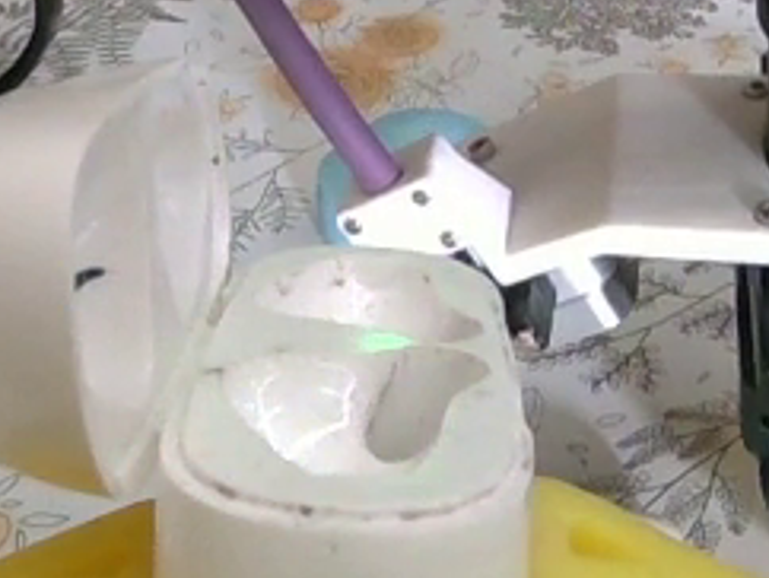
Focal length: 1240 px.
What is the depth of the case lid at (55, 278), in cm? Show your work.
Physical span ≈ 2.2 cm
Opposite edges: (55, 87), (55, 481)
Span in pixels = 481 - 87 = 394 px
Depth = focal length * physical span / span in pixels = 1240 * 2.2 / 394 = 6.9 cm
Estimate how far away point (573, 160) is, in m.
0.229
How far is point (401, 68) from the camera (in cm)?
44.6
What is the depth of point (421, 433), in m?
0.071
